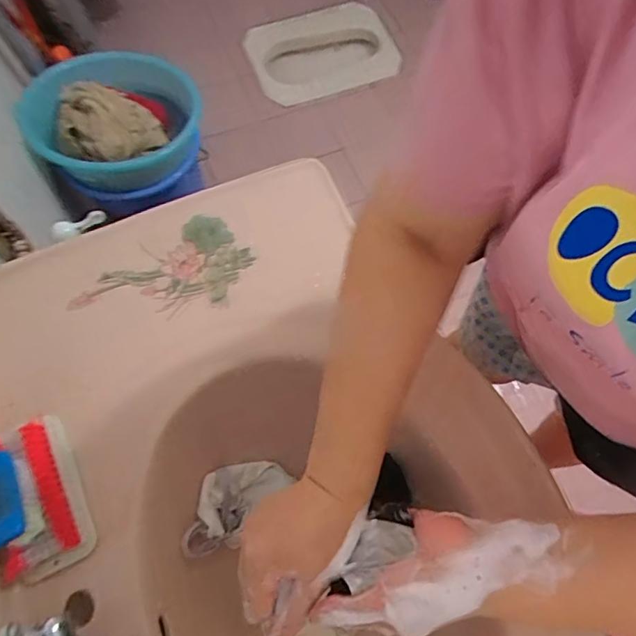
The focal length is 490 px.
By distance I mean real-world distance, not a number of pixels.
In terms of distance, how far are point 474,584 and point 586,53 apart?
286 millimetres

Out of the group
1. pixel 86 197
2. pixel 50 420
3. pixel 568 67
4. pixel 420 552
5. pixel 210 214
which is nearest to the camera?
pixel 568 67

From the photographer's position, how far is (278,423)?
51.9 centimetres

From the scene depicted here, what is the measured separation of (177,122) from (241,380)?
901 millimetres

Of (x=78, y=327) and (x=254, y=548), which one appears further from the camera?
(x=78, y=327)

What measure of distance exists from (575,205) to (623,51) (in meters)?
0.062

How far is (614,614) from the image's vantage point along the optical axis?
0.263 meters

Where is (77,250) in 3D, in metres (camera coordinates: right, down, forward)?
(-0.246, -0.068, 0.542)

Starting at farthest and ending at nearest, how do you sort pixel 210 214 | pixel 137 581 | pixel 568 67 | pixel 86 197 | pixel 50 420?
pixel 86 197
pixel 210 214
pixel 50 420
pixel 137 581
pixel 568 67

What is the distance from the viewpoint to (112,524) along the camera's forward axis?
1.463ft

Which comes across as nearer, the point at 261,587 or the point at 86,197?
the point at 261,587

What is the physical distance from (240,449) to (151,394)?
0.357ft

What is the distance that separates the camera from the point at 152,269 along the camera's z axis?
20.82 inches

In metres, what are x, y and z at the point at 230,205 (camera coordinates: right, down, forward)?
(-0.091, -0.118, 0.549)

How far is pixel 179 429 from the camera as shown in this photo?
0.477 metres

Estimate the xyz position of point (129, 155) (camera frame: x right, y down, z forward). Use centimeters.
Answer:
(-36.6, -31.7, 103.6)

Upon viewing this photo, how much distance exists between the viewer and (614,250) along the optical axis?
8.44 inches

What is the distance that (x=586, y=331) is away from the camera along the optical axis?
259 millimetres

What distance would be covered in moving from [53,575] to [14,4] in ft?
4.226

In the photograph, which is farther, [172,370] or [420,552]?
[172,370]

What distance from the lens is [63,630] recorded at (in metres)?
0.385

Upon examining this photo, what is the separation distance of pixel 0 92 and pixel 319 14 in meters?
1.074

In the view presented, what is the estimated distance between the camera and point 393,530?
0.342 meters
